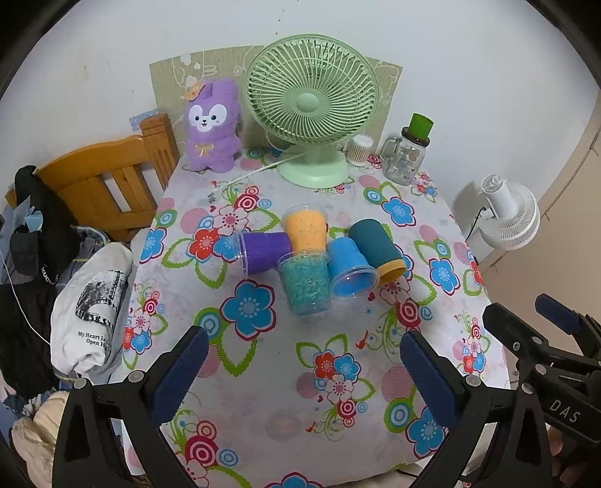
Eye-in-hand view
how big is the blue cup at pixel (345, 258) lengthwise Approx. 9.5 cm
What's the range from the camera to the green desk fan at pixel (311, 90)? Approx. 26.9 cm
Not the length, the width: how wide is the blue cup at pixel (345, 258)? Approx. 6.0 cm
